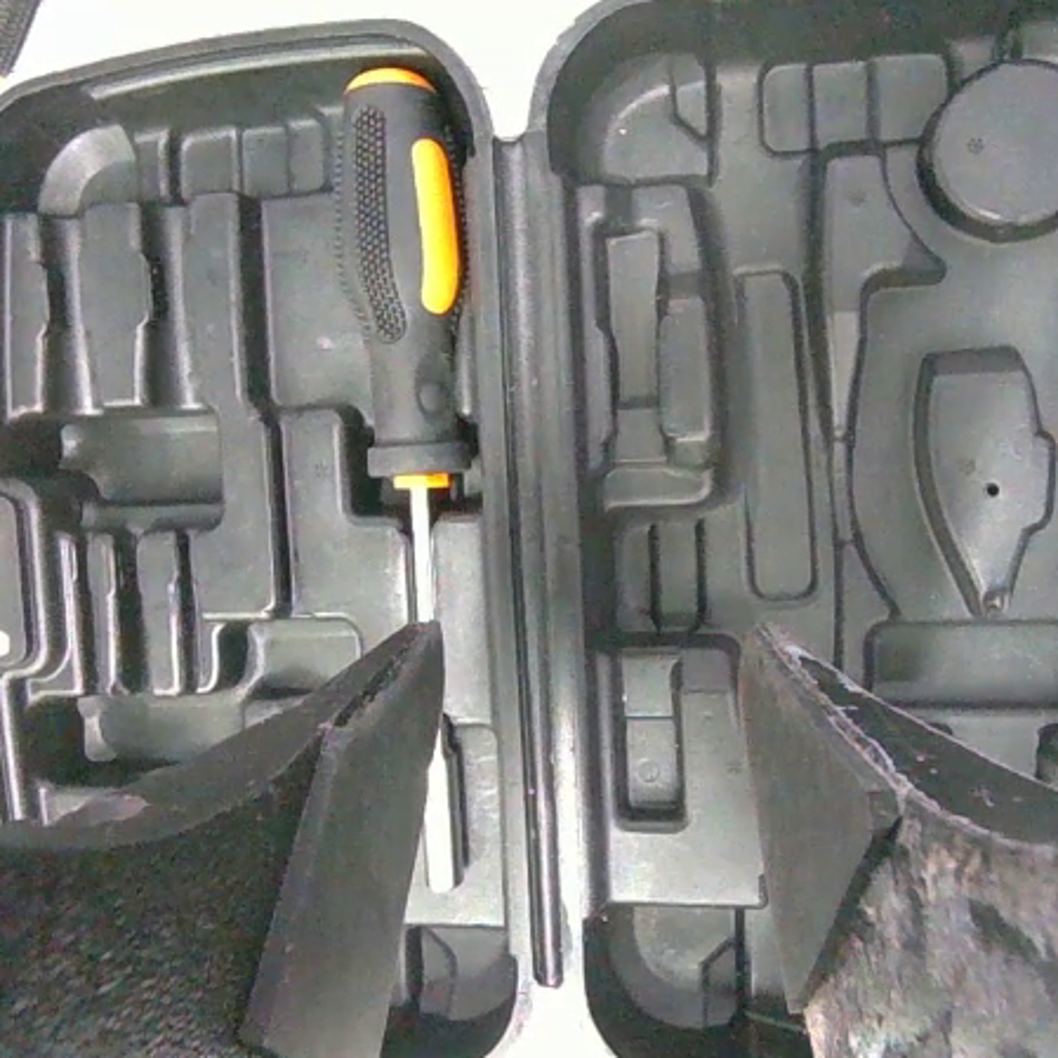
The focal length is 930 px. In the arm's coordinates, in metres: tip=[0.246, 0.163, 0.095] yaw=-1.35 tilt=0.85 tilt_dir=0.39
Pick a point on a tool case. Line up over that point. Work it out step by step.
Tool case: at (868, 425)
Spot straight below the gripper: (654, 589)
Gap right in the picture ≈ 0.050 m
Gap up in the picture ≈ 0.040 m
Picture right, in the arm's axes = (cos(yaw), sin(yaw)) = (cos(-1.35), sin(-1.35)) = (0.219, -0.976)
Picture up, in the arm's axes = (-sin(yaw), cos(yaw)) = (0.976, 0.219)
Move = gap right × picture right + gap up × picture up = 0.050 × (0.219, -0.976) + 0.040 × (0.976, 0.219) = (0.050, -0.040) m
Target = tip + move = (0.246, 0.163) + (0.050, -0.040) = (0.296, 0.123) m
Distance to move = √(0.050² + (-0.040)²) = 0.064 m
Lined up already (within 0.02 m)? 0.064 ≥ 0.02, so no
